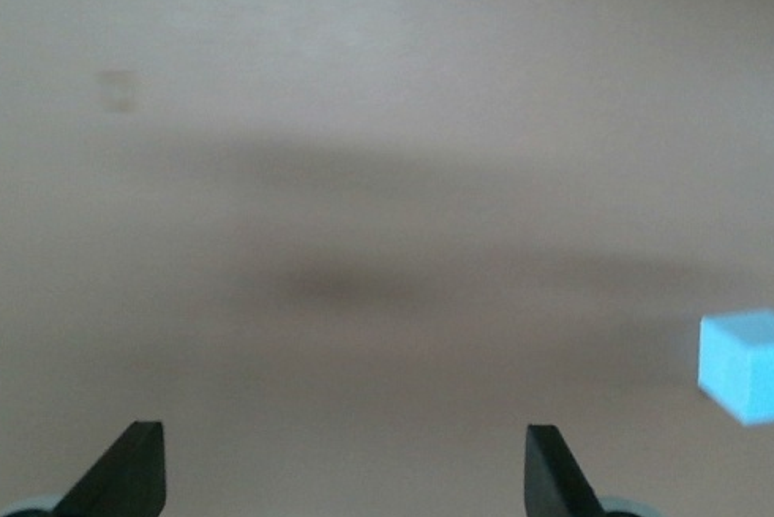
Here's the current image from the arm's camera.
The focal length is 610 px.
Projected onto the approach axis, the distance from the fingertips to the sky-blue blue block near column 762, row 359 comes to 279 millimeters.
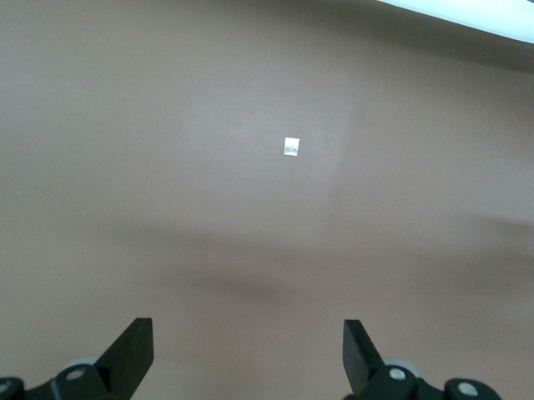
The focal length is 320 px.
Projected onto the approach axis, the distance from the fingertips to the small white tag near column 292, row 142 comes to 416 millimeters.
